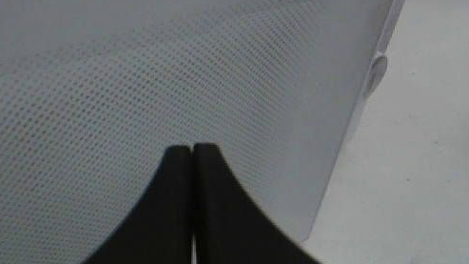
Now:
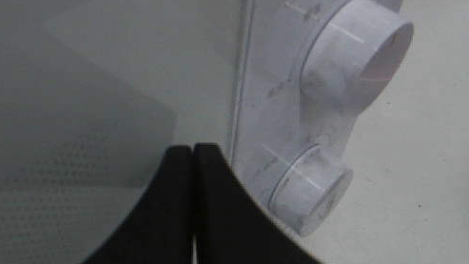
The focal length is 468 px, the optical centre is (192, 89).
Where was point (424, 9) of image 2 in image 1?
[432, 12]
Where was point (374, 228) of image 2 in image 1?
[386, 149]
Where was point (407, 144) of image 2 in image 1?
[414, 100]
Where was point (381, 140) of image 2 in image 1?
[393, 96]
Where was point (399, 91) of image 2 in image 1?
[409, 66]
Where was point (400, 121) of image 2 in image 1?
[409, 85]
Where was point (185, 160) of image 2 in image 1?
on the gripper
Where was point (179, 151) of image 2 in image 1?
on the gripper
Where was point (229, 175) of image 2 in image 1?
on the gripper
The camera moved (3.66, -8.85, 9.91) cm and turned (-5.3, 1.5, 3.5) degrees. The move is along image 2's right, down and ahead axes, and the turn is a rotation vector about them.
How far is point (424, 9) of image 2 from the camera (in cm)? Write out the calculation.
In image 1: (432, 12)
Lens distortion: small
With the camera's turn undone = (432, 12) rotated by (5.3, -1.5, -3.5) degrees = (415, -46)
Parallax in y = -46 − 9 = -55 px
Pixels from centre = -46 − 89 = -135 px
Depth = (focal length × move down − pixels from centre × move ahead) / parallax = (468 × (-8.85) − (-135) × 9.91) / (-55) = (-4141.8 − (-1337.85)) / (-55) = -2803.95 / (-55) = 51.0 cm
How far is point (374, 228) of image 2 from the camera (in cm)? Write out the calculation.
In image 1: (386, 149)
Lens distortion: small
With the camera's turn undone = (386, 149) rotated by (5.3, -1.5, -3.5) degrees = (373, 94)
Parallax in y = 94 − 228 = -134 px
Pixels from centre = 94 − 89 = 5 px
Depth = (focal length × move down − pixels from centre × move ahead) / parallax = (468 × (-8.85) − 5 × 9.91) / (-134) = (-4141.8 − 49.55) / (-134) = -4191.35 / (-134) = 31.3 cm
